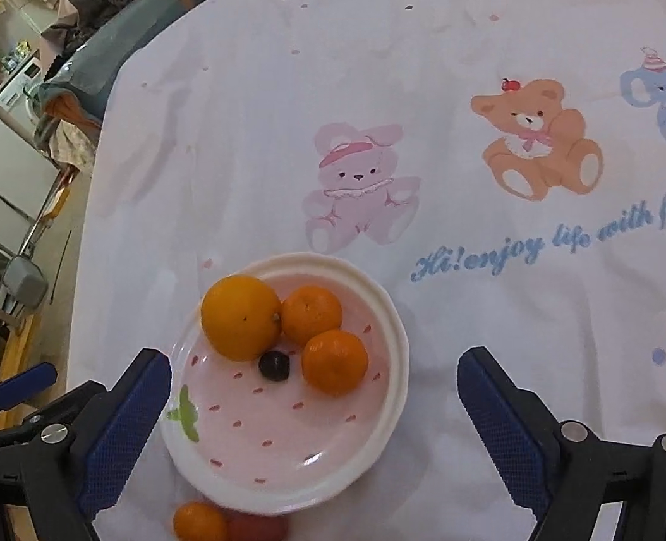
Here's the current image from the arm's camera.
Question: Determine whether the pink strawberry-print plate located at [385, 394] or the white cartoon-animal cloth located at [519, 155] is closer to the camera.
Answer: The pink strawberry-print plate

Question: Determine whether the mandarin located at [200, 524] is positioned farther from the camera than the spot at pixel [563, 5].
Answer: Nope

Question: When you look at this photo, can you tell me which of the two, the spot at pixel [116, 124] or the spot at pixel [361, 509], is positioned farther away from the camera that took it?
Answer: The spot at pixel [116, 124]

